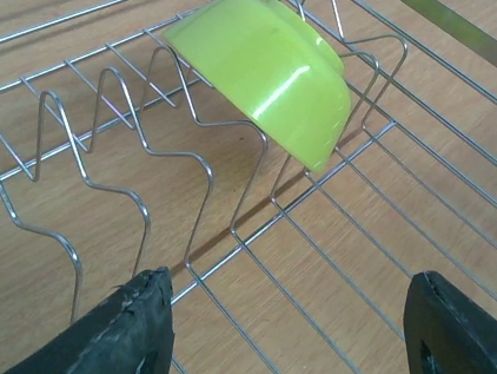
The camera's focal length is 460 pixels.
1. Along whichever side is longest, how long is the lime green bowl?
[A] 9.5 cm
[B] 5.0 cm
[A] 9.5 cm
2. What distance separates the lime green bowl located at <267, 60> from the dish rack located at <291, 295>?
[A] 13.3 cm
[B] 23.4 cm
[A] 13.3 cm
3. If I'm looking through this camera, how far away is the dish rack?
[A] 42.2 cm
[B] 26.0 cm
[B] 26.0 cm
4. depth of the lime green bowl
[A] 92.5 cm
[B] 21.7 cm
[C] 10.5 cm
[D] 44.8 cm
[B] 21.7 cm
